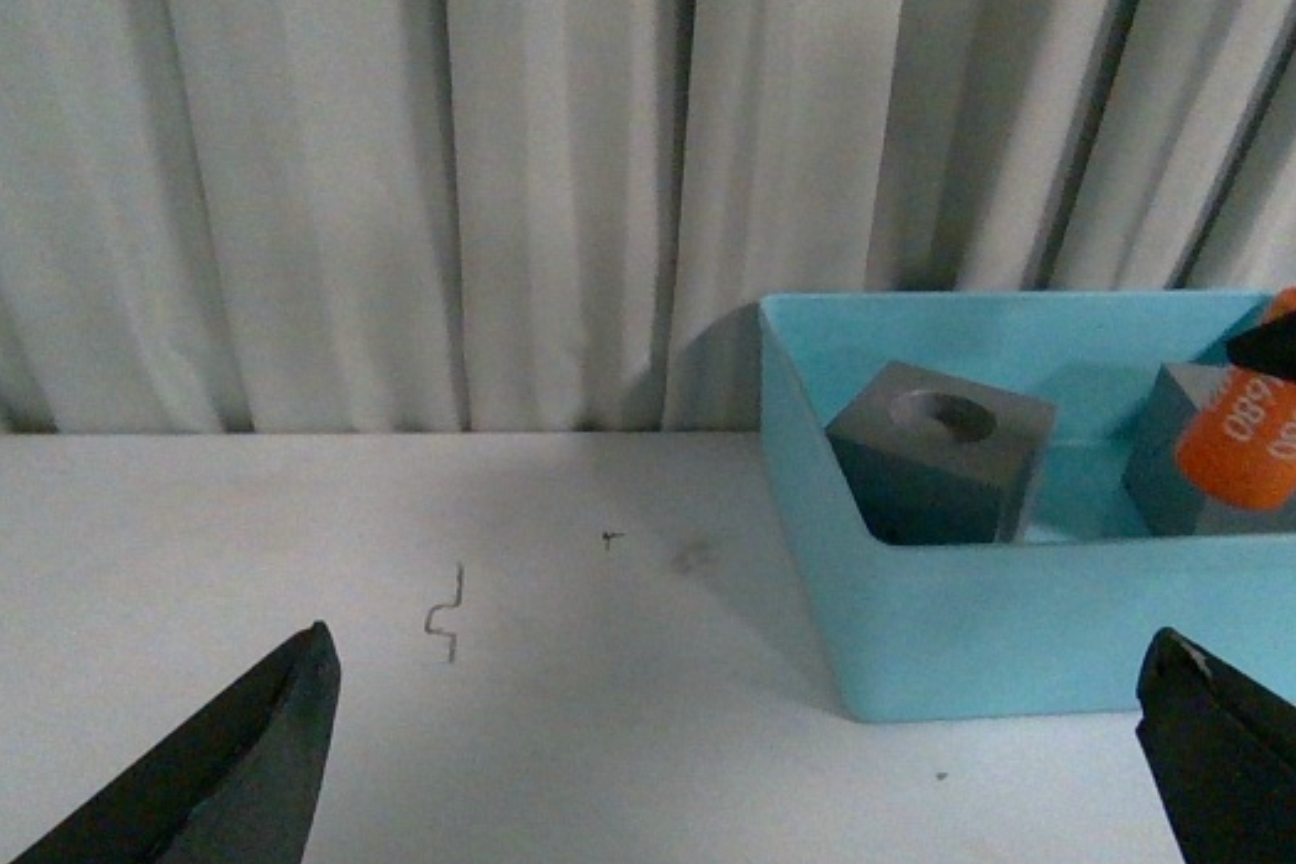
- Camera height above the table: 13 inches.
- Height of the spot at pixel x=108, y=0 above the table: 10 inches.
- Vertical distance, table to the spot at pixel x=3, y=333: 3 inches.
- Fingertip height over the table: 10 inches.
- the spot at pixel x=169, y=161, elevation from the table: 7 inches.
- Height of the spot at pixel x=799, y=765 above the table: 0 inches.
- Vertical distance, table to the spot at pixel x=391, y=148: 7 inches.
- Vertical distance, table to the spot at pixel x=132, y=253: 5 inches.
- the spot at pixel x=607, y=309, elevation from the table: 3 inches.
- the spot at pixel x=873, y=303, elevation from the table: 4 inches.
